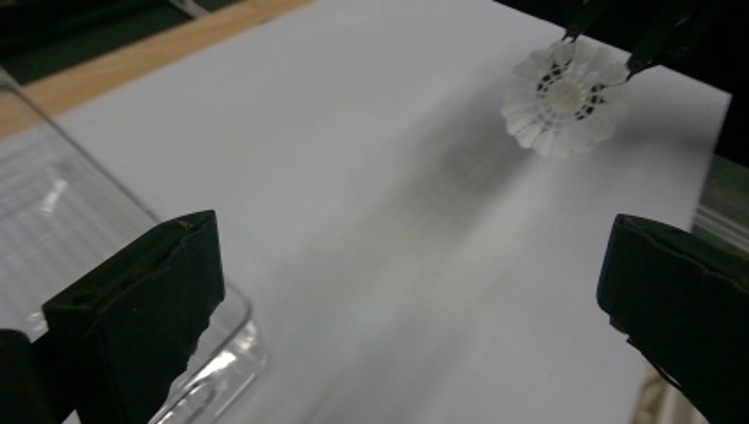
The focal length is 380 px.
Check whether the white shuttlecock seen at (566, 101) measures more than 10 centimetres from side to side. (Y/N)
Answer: N
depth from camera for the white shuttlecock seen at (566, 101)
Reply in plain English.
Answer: The white shuttlecock seen at (566, 101) sits about 22.3 centimetres away.
